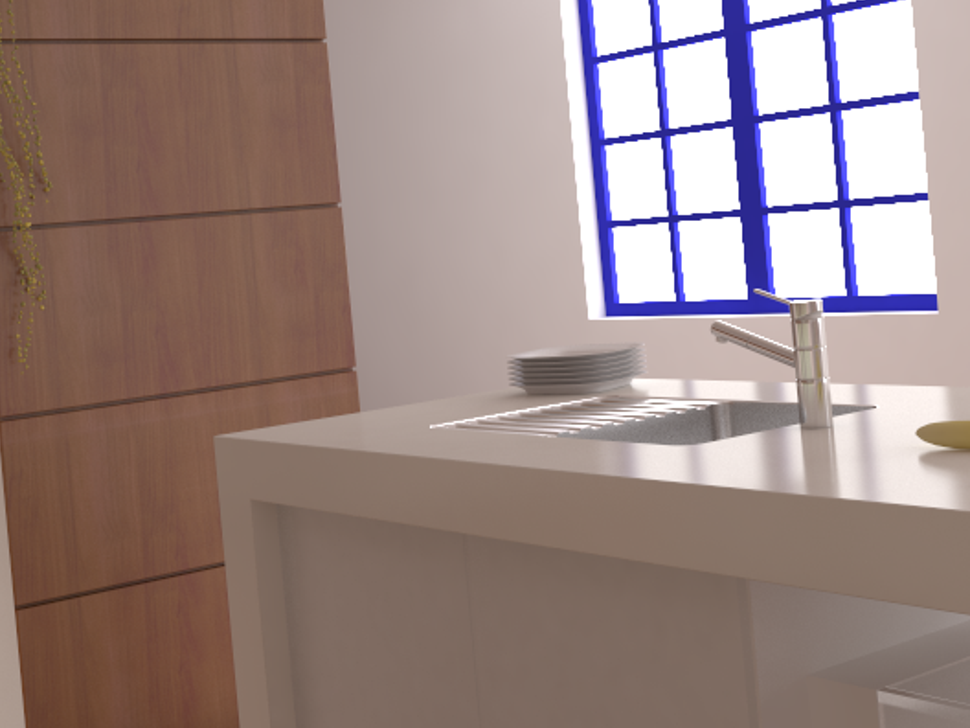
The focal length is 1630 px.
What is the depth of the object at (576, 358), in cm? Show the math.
Edge pixels: (508, 358), (643, 358)
Real size ≈ 24.9 cm
Size in the image = 643 - 508 = 135 px
Distance from the camera = focal length · real size / size in the image = 1630 · 24.9 / 135 = 300.6 cm
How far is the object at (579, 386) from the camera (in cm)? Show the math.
Edge pixels: (513, 388), (633, 385)
Real size ≈ 22.2 cm
Size in the image = √((633 - 513)² + (388 - 385)²) = 120 px
Distance from the camera = focal length · real size / size in the image = 1630 · 22.2 / 120 = 301.6 cm
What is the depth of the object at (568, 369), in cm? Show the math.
Edge pixels: (508, 373), (643, 363)
Real size ≈ 25.0 cm
Size in the image = √((643 - 508)² + (373 - 363)²) = 135 px
Distance from the camera = focal length · real size / size in the image = 1630 · 25.0 / 135 = 301.9 cm
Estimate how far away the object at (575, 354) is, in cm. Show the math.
Edge pixels: (510, 357), (642, 356)
Real size ≈ 24.4 cm
Size in the image = √((642 - 510)² + (357 - 356)²) = 132 px
Distance from the camera = focal length · real size / size in the image = 1630 · 24.4 / 132 = 301.3 cm
